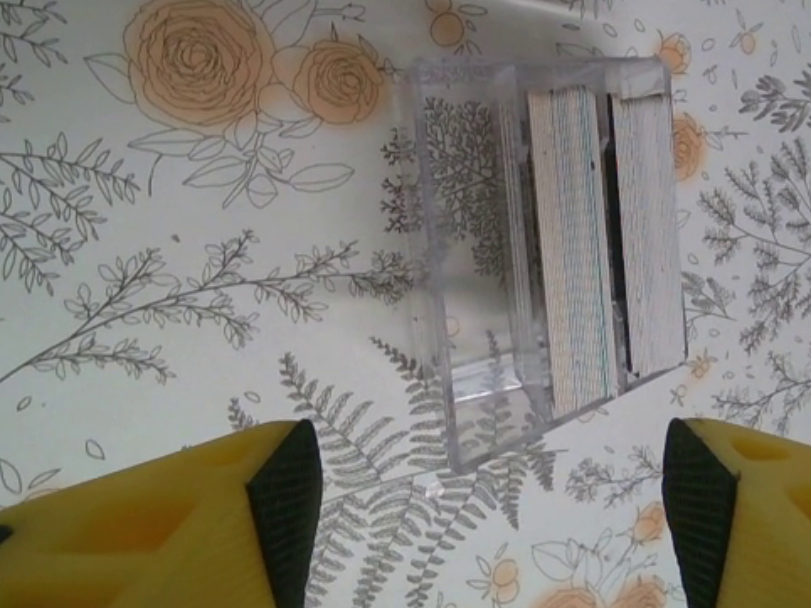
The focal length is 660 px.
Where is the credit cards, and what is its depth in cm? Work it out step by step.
Position in the image: (584, 245)
Opposite edges: (561, 90), (589, 402)
Size in pixels = √((589 - 561)² + (402 - 90)²) = 313 px
True size ≈ 8.3 cm
Distance = focal length · true size / size in pixels = 660 · 8.3 / 313 = 17.5 cm
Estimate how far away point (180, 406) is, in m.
0.189
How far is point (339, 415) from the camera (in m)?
0.212
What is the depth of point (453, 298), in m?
0.231
